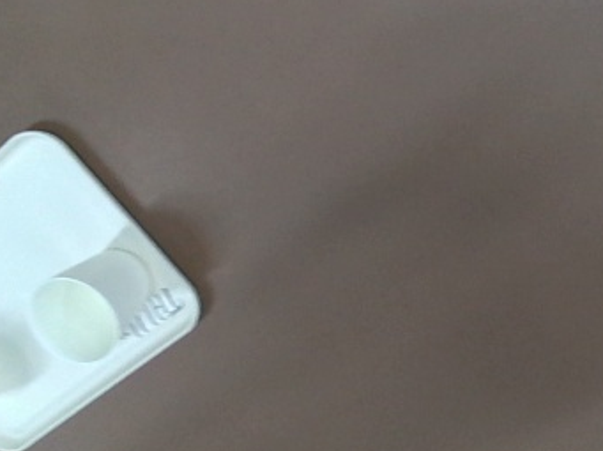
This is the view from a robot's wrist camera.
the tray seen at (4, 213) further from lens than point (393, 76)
yes
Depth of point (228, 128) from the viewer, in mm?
559 mm
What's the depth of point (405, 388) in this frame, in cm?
60.7 cm
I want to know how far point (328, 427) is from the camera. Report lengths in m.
0.642 m
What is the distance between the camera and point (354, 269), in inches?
22.7 in
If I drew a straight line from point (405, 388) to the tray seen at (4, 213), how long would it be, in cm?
38.9 cm
